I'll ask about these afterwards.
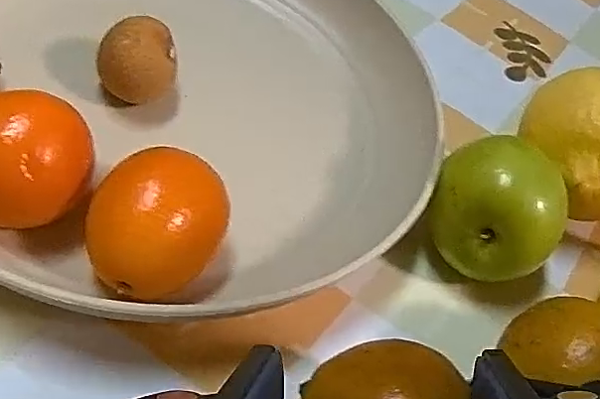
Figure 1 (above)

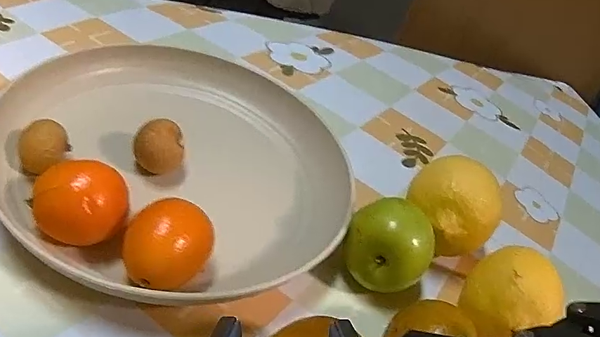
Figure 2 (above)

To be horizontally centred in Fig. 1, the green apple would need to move left.
